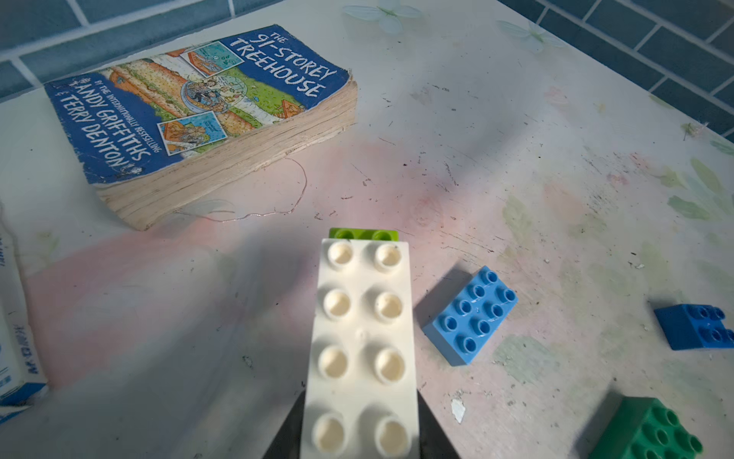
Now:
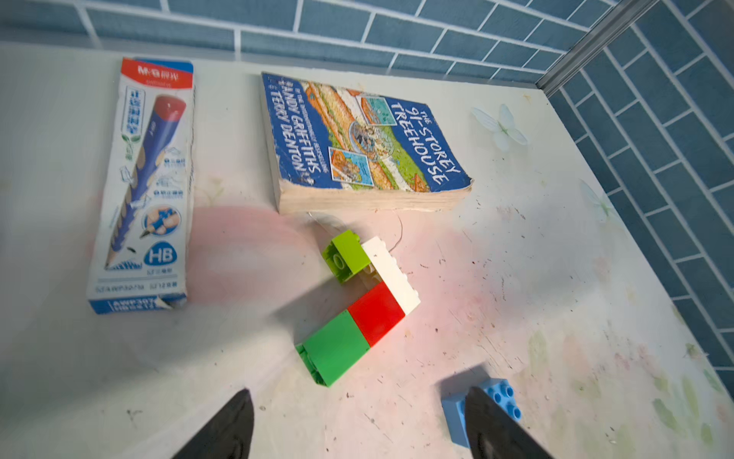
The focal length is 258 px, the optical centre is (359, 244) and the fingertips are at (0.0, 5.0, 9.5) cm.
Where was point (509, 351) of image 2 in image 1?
[483, 235]
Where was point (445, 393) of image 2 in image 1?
[424, 319]
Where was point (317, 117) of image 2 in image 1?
[134, 99]
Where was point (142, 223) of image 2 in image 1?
out of view
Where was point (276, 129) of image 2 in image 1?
[75, 136]
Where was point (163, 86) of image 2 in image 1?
out of view
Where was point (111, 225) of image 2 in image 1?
out of view
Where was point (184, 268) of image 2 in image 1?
[25, 353]
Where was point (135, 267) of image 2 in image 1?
out of view
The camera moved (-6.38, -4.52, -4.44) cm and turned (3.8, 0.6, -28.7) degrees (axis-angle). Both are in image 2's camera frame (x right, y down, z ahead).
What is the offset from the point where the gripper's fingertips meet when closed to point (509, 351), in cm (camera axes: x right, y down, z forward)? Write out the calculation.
In image 1: (483, 235)
Lens distortion: small
With the camera's turn undone = (483, 235) rotated by (-3.8, -0.6, 28.7) degrees = (466, 312)
Parallax in x = 466 - 509 = -43 px
Pixels from centre = 466 - 359 = 107 px
Depth = (focal length * move right - pixels from centre * move ahead) / parallax = (258 * (-6.38) - 107 * (-4.44)) / (-43) = (-1646.04 - (-475.08)) / (-43) = -1170.96 / (-43) = 27.2 cm
Right of the camera ≈ 15.9 cm
Down from the camera ≈ 10.5 cm
From the fingertips = (right, down, depth) - fingertips = (15.9, 10.5, 27.2) - (0.0, 5.0, 9.5) = (15.9, 5.5, 17.7) cm
Would closing now pinch that exact spot? no
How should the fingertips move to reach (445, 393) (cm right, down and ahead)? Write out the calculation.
In image 1: (424, 319)
Lens distortion: small
With the camera's turn undone = (424, 319) rotated by (-3.8, -0.6, 28.7) degrees = (374, 359)
Parallax in x = 374 - 445 = -71 px
Pixels from centre = 374 - 359 = 15 px
Depth = (focal length * move right - pixels from centre * move ahead) / parallax = (258 * (-6.38) - 15 * (-4.44)) / (-71) = (-1646.04 - (-66.6)) / (-71) = -1579.44 / (-71) = 22.2 cm
Right of the camera ≈ 7.5 cm
Down from the camera ≈ 11.9 cm
From the fingertips = (right, down, depth) - fingertips = (7.5, 11.9, 22.2) - (0.0, 5.0, 9.5) = (7.5, 6.9, 12.7) cm
Would closing now pinch that exact spot? no
